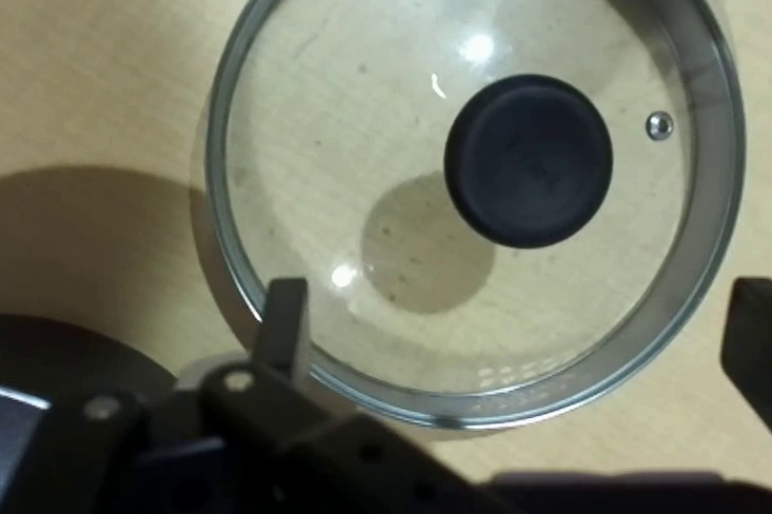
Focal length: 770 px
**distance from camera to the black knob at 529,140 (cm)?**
I'd estimate 24.9 centimeters.

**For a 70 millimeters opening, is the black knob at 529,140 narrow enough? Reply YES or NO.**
YES

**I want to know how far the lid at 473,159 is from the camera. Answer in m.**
About 0.248 meters.

